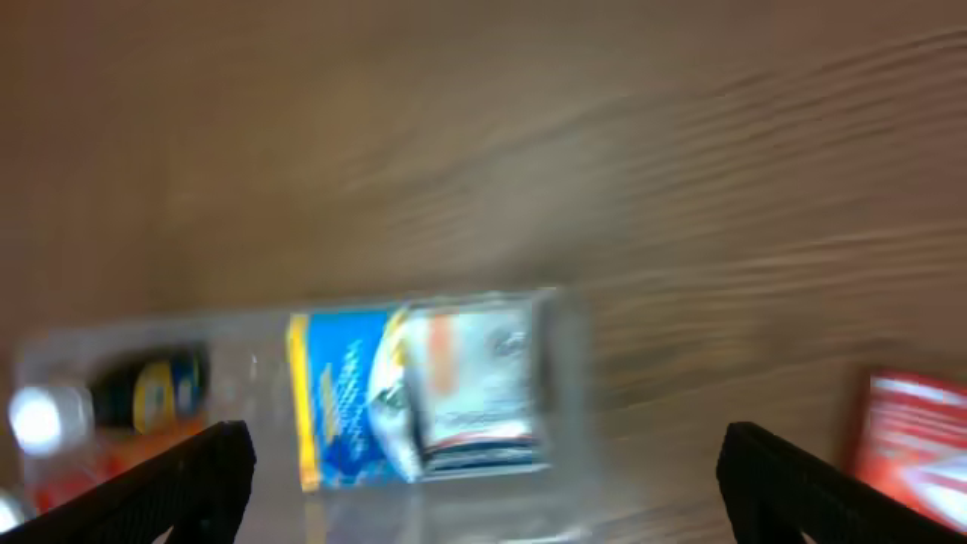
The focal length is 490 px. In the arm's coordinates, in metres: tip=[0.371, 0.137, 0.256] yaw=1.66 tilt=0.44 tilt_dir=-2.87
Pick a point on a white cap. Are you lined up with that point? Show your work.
White cap: at (49, 408)
Where the gripper would land: (508, 326)
Offset right in the image ≈ -0.251 m
Offset up in the image ≈ -0.044 m
Image right, in the arm's axes = (cos(yaw), sin(yaw)) = (cos(1.66), sin(1.66)) = (-0.089, 0.996)
Image up, in the arm's axes = (-sin(yaw), cos(yaw)) = (-0.996, -0.089)
Move = offset right · image right + offset up · image up = -0.251 · (-0.089, 0.996) + (-0.044) · (-0.996, -0.089) = (0.066, -0.246) m
Goal = tip + move = (0.371, 0.137) + (0.066, -0.246) = (0.437, -0.109) m
Length of the move = √(0.066² + (-0.246)²) = 0.255 m
Lined up (within 0.02 m)? 0.255 ≥ 0.02, so no
